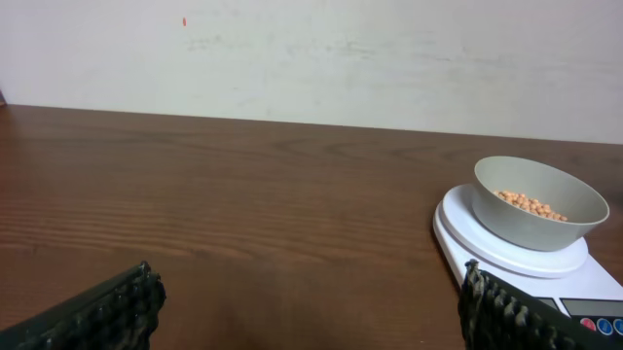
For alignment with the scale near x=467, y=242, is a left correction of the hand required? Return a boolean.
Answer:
False
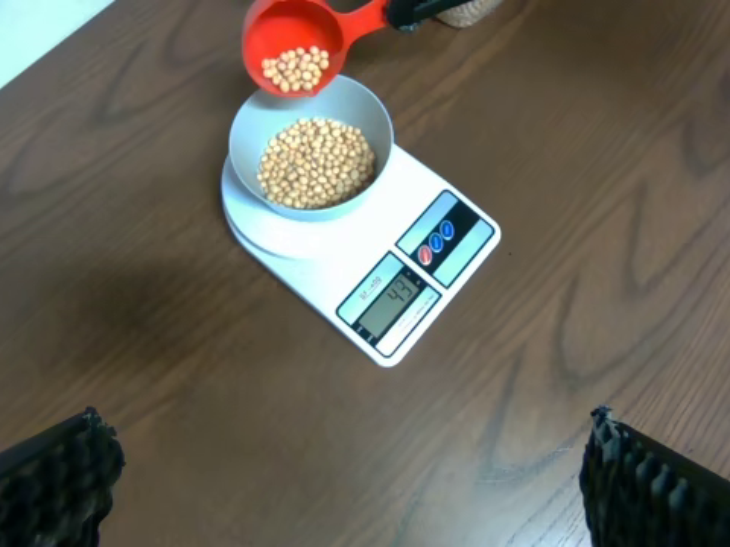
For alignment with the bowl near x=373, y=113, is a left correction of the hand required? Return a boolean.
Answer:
False
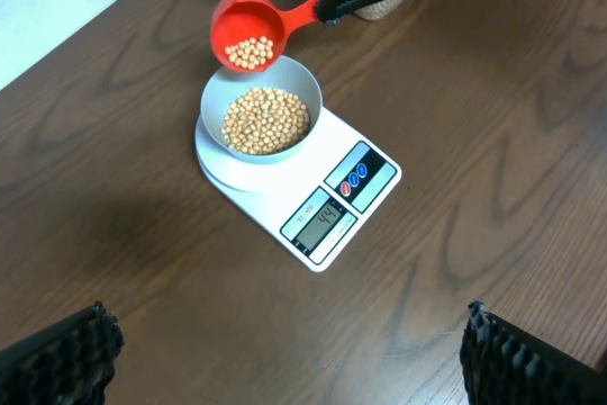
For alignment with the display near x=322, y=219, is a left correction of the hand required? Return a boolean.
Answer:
False
